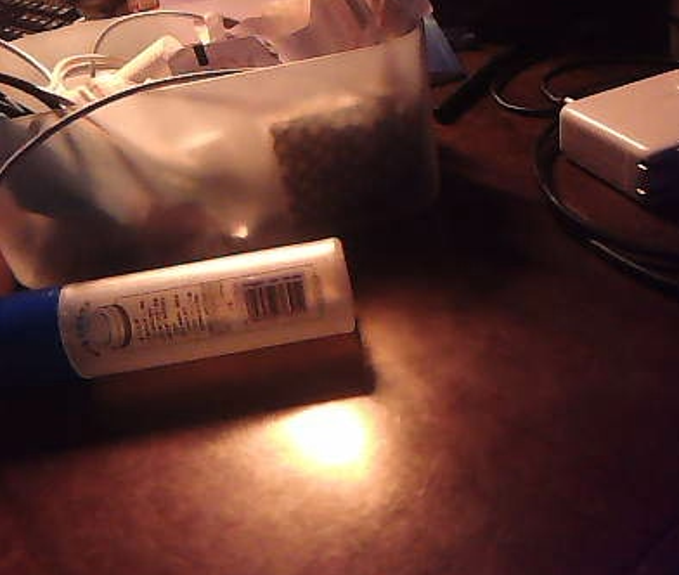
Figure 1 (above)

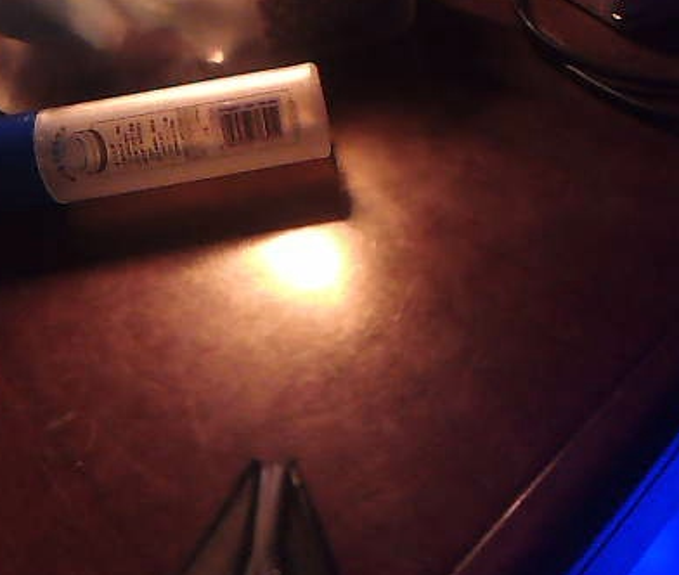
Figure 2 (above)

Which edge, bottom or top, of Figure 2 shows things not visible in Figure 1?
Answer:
bottom
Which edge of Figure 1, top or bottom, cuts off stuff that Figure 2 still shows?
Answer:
bottom
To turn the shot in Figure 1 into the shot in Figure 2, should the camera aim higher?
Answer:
no
